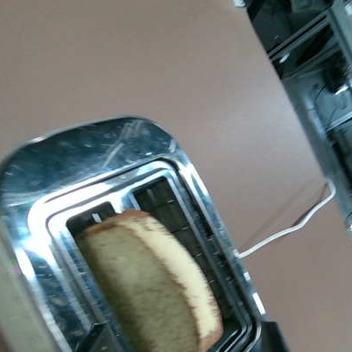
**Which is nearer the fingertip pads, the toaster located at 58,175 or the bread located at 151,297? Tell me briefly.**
Looks like the bread.

